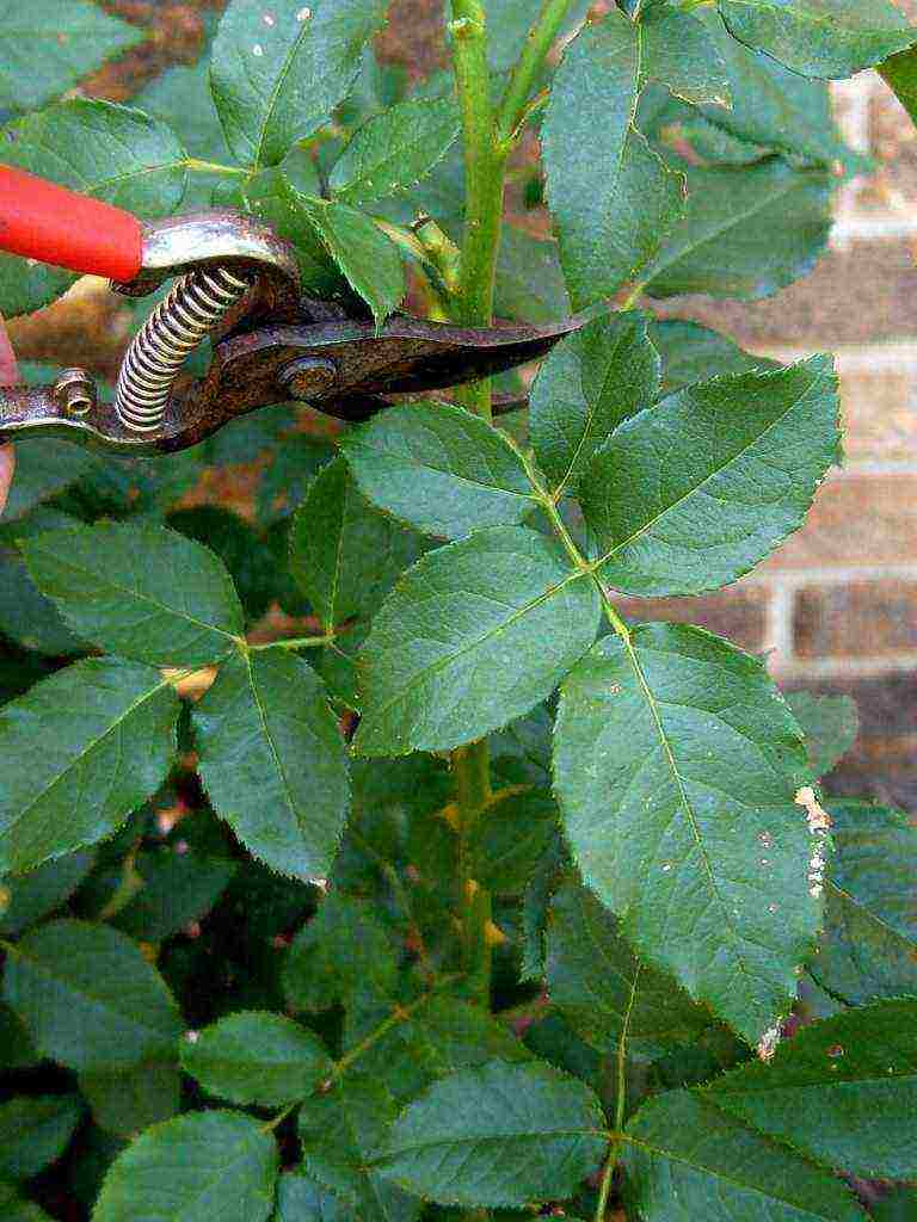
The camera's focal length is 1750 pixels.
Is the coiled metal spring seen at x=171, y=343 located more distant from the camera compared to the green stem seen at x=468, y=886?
No

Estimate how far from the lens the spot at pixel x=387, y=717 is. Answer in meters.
About 0.255 meters

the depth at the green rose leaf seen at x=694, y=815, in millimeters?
About 246 millimeters

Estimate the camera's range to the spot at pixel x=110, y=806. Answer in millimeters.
About 283 millimeters

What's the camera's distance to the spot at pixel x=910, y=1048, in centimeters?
About 26.9 centimeters

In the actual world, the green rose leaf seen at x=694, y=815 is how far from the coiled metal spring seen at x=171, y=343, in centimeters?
About 10.3 centimeters

